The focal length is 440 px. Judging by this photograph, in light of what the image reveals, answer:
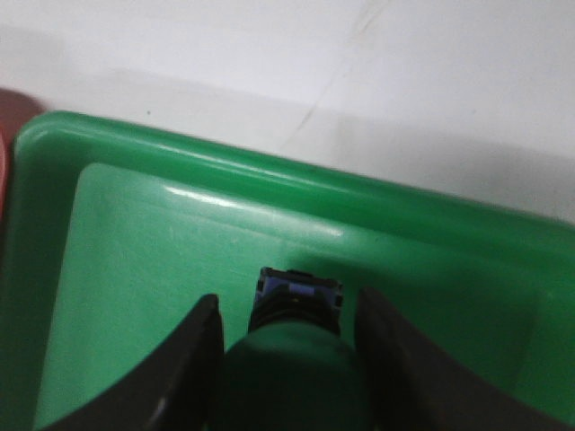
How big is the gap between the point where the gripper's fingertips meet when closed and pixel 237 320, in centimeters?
9.3

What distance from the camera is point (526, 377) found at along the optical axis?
18.0cm

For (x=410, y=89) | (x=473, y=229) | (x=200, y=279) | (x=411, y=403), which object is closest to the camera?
(x=411, y=403)

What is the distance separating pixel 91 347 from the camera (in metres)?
0.218

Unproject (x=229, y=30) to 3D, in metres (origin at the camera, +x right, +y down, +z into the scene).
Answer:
(-0.025, -0.078, 0.198)

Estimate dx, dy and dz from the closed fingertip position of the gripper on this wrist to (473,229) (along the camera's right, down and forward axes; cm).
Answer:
(6.4, -2.3, 4.2)

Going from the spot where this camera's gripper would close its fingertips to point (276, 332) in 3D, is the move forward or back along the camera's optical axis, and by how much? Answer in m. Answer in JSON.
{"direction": "back", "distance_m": 0.017}

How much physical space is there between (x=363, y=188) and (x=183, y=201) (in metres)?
0.086

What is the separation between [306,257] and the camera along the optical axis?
0.644 ft

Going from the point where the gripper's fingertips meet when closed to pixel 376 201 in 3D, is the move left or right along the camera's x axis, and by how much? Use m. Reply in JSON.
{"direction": "right", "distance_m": 0.031}

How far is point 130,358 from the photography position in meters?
0.214

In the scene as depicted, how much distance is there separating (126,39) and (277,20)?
0.235 ft

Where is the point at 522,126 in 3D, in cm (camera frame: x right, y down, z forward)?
(9.4, -3.1, 17.7)

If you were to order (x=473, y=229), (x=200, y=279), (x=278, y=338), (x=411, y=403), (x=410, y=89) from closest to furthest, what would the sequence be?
(x=411, y=403) → (x=278, y=338) → (x=473, y=229) → (x=410, y=89) → (x=200, y=279)

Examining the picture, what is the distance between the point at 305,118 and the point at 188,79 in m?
0.057

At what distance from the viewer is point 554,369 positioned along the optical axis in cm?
17.4

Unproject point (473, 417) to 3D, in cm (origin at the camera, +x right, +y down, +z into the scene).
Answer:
(2.6, 2.9, 6.2)

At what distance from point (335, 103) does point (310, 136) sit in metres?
0.017

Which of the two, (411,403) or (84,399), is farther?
(84,399)

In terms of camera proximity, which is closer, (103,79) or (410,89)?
(410,89)

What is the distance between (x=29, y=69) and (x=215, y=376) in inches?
7.50

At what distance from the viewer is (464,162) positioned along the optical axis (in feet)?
0.596

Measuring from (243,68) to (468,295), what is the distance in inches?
5.40

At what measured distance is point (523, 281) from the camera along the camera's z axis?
0.180m

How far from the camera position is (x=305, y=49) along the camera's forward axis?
192 millimetres

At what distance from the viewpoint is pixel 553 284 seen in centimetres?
17.3

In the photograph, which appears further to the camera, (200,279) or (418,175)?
(200,279)
